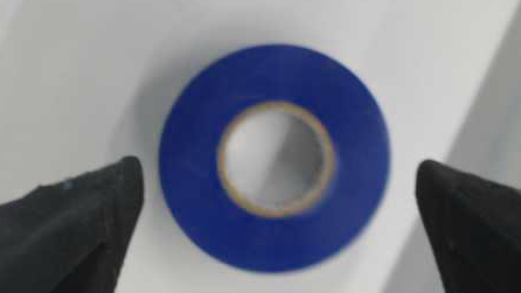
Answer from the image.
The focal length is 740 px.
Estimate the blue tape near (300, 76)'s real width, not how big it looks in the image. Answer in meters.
~0.073m

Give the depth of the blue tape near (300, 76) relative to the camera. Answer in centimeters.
~23.8cm

